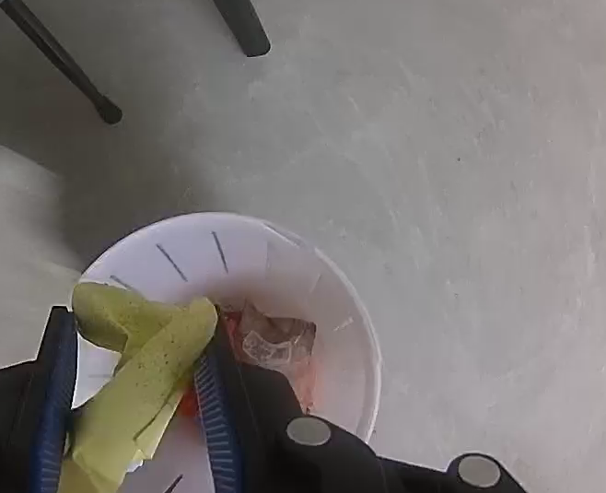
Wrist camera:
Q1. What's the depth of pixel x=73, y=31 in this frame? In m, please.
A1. 1.071 m, roughly.

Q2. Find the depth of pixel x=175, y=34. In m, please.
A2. Close to 1.049 m.

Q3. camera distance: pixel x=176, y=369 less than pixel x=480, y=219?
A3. Yes.

